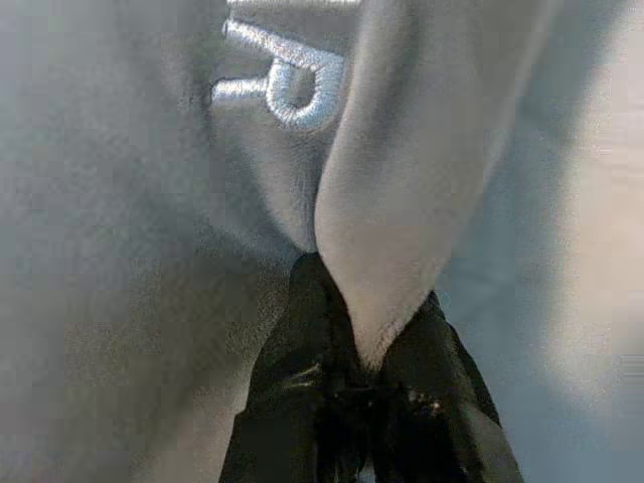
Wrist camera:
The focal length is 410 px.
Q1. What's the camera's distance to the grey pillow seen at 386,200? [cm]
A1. around 7.0 cm

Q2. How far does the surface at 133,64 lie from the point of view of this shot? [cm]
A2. around 7.4 cm

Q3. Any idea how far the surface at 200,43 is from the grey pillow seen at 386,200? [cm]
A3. around 4.5 cm

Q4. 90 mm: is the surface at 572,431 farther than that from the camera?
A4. yes

